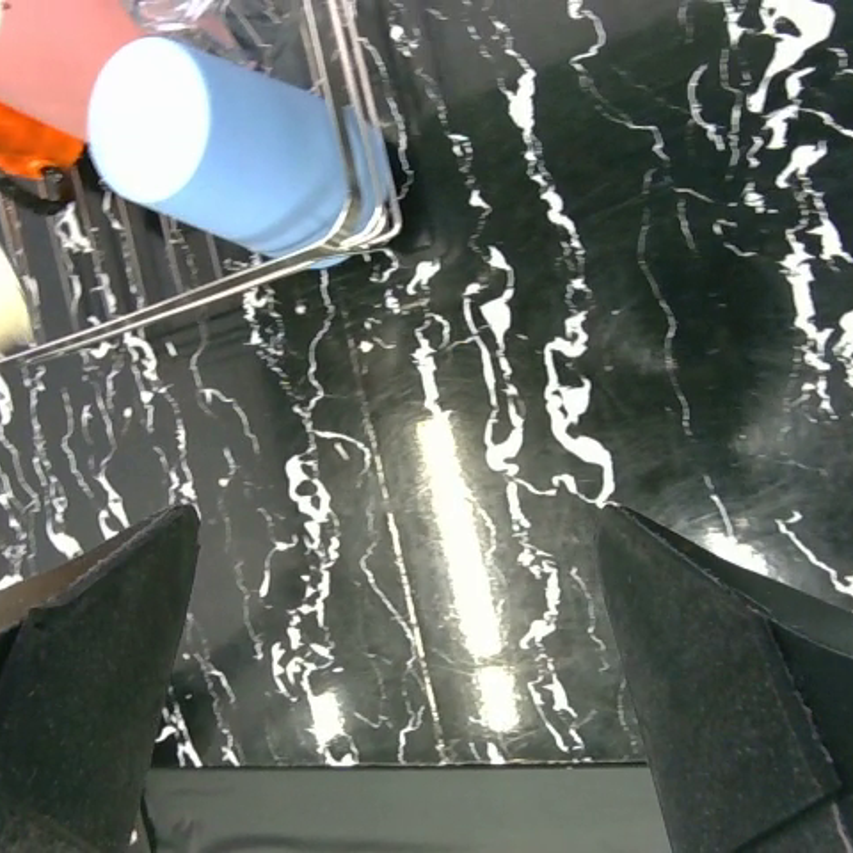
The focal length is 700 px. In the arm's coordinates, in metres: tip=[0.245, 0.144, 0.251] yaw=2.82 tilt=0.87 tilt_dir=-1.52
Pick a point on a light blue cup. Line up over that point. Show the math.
Light blue cup: pixel (205, 141)
Going straight down, the gripper lands at: (584, 435)
Gap right in the image ≈ -0.111 m
Gap up in the image ≈ 0.120 m
Image right, in the arm's axes = (cos(yaw), sin(yaw)) = (cos(2.82), sin(2.82)) = (-0.949, 0.316)
Image up, in the arm's axes = (-sin(yaw), cos(yaw)) = (-0.316, -0.949)
Move = gap right × image right + gap up × image up = -0.111 × (-0.949, 0.316) + 0.120 × (-0.316, -0.949) = (0.067, -0.149) m
Goal = tip + move = (0.245, 0.144) + (0.067, -0.149) = (0.312, -0.005) m
Length of the move = √(0.067² + (-0.149)²) = 0.163 m
Already lined up (within 0.02 m)? 0.163 ≥ 0.02, so no
